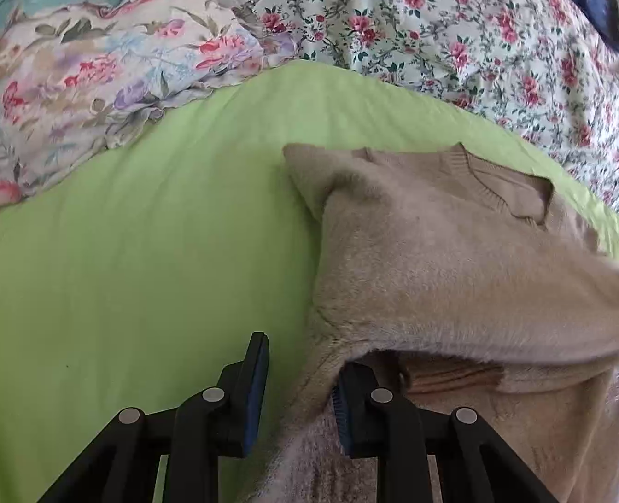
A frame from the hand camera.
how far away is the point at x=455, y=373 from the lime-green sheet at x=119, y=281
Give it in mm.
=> 184
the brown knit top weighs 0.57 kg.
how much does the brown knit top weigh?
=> 0.57 kg
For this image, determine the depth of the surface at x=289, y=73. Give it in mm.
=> 318
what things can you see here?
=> a brown sweater, green sheet, floral fabrics, black gripper fingers
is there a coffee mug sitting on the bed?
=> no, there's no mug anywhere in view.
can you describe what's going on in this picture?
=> a fuzzy brown knit top is lying on a plain green sheet, with flowery fabric bunched up behind it. two black gripper fingers reach in from the bottom, and one of them is up against the top's fabric.
